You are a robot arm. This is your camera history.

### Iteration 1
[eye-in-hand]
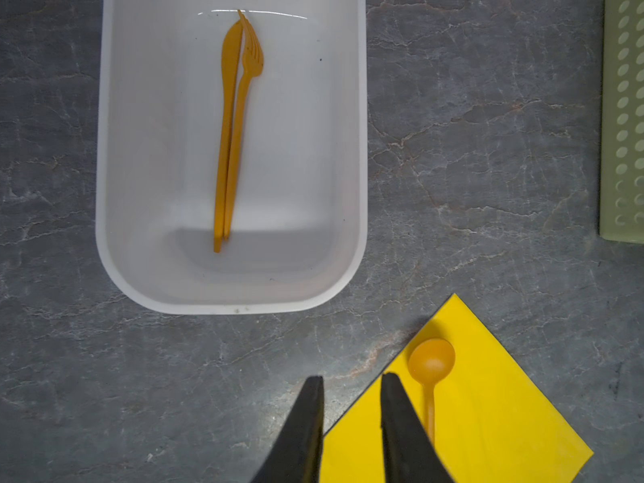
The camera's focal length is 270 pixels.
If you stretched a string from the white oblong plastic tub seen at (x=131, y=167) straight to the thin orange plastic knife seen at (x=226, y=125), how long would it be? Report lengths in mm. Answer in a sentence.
The segment joining the white oblong plastic tub seen at (x=131, y=167) and the thin orange plastic knife seen at (x=226, y=125) has a length of 78 millimeters.
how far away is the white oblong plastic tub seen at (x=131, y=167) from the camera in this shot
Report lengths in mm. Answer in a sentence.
The estimated depth of the white oblong plastic tub seen at (x=131, y=167) from the camera is 195 millimeters.

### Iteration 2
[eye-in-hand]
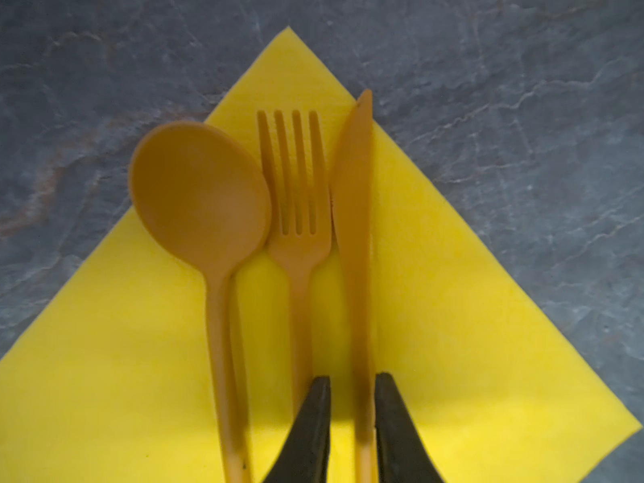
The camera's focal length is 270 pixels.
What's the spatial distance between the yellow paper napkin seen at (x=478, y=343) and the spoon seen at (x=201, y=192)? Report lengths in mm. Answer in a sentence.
The distance separating the yellow paper napkin seen at (x=478, y=343) and the spoon seen at (x=201, y=192) is roughly 110 millimeters.
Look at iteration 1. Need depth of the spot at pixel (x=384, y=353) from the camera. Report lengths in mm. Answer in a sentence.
The spot at pixel (x=384, y=353) has a depth from the camera of 239 millimeters.

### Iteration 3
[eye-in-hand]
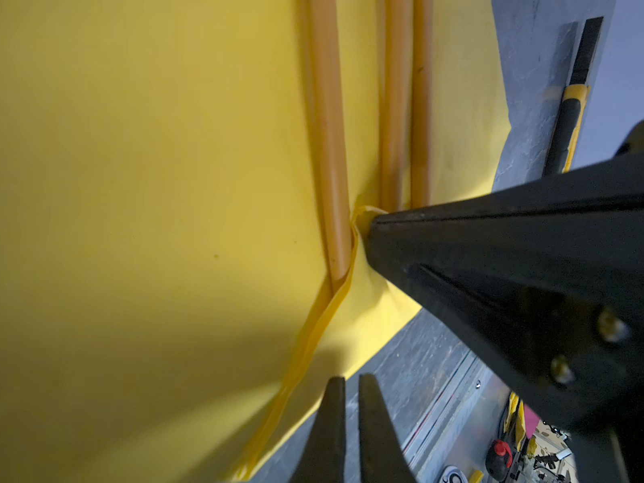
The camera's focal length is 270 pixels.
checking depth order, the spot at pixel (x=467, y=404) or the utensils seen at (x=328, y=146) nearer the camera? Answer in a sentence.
Between the spot at pixel (x=467, y=404) and the utensils seen at (x=328, y=146), the one closer to the camera is the utensils seen at (x=328, y=146).
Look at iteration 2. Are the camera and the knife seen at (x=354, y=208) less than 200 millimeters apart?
Yes

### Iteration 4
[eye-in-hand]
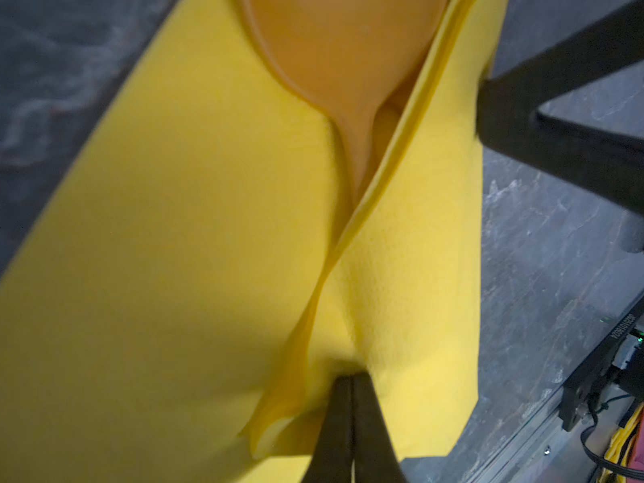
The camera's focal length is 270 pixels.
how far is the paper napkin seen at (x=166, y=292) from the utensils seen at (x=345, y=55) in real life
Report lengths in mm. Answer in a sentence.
The real-world distance between the utensils seen at (x=345, y=55) and the paper napkin seen at (x=166, y=292) is approximately 63 millimeters.
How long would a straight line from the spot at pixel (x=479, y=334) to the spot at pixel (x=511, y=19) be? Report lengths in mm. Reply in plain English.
Straight-line distance, the spot at pixel (x=479, y=334) to the spot at pixel (x=511, y=19): 124 millimeters.
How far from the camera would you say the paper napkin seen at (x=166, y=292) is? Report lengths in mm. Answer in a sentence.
The camera's distance to the paper napkin seen at (x=166, y=292) comes out to 63 millimeters.
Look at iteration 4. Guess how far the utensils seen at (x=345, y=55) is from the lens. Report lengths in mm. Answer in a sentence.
The estimated depth of the utensils seen at (x=345, y=55) from the camera is 60 millimeters.

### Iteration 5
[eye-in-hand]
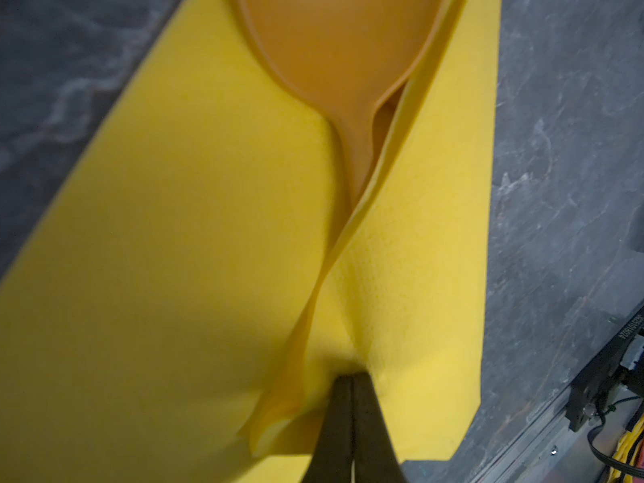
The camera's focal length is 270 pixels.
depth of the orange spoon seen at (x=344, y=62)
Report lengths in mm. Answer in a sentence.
From where the picture was taken, the orange spoon seen at (x=344, y=62) is about 61 millimeters away.
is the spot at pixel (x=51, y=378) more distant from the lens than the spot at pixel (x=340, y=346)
No
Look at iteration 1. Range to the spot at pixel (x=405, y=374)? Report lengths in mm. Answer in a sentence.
By my estimate, the spot at pixel (x=405, y=374) is 237 millimeters from the camera.
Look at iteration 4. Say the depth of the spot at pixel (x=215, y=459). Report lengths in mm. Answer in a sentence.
The range from the camera to the spot at pixel (x=215, y=459) is 82 millimeters.

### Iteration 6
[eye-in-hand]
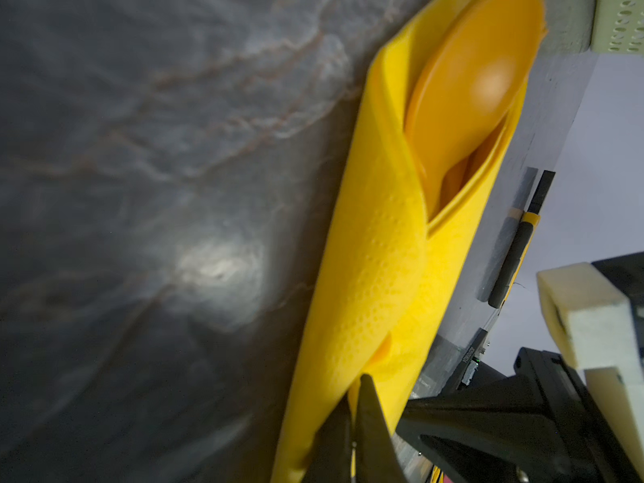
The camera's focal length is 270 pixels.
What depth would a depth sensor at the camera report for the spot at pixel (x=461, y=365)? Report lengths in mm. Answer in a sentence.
The depth of the spot at pixel (x=461, y=365) is 364 millimeters.
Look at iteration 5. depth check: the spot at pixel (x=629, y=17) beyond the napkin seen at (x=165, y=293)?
Yes
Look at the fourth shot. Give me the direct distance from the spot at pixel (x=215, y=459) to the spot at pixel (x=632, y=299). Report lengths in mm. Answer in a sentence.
The distance from the spot at pixel (x=215, y=459) to the spot at pixel (x=632, y=299) is 386 millimeters.
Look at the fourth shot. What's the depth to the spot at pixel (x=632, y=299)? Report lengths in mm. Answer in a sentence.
The photo places the spot at pixel (x=632, y=299) at a depth of 249 millimeters.
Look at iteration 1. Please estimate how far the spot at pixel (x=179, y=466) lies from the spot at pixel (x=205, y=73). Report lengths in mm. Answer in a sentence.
The distance from the spot at pixel (x=179, y=466) to the spot at pixel (x=205, y=73) is 306 millimeters.
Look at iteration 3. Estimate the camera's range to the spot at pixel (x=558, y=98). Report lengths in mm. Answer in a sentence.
The z-distance from the camera to the spot at pixel (x=558, y=98) is 240 millimeters.
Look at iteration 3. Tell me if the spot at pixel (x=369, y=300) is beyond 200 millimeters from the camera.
No
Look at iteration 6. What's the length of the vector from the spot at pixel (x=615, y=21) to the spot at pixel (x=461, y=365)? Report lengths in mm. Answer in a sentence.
The estimated distance from the spot at pixel (x=461, y=365) to the spot at pixel (x=615, y=21) is 386 millimeters.
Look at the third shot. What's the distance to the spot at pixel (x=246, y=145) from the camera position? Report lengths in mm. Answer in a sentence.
By my estimate, the spot at pixel (x=246, y=145) is 62 millimeters from the camera.
